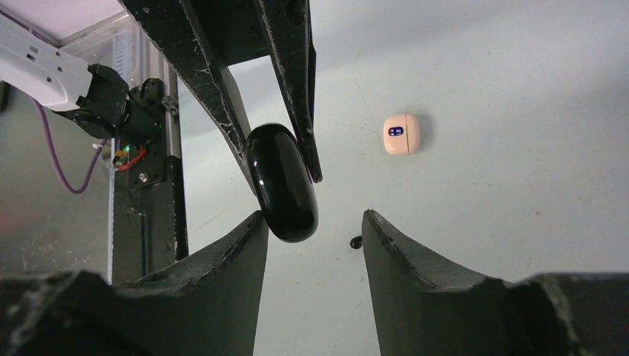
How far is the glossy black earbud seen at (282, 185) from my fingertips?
30 mm
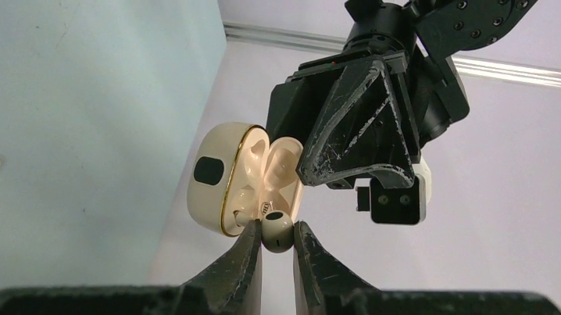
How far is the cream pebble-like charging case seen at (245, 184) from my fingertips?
24 mm
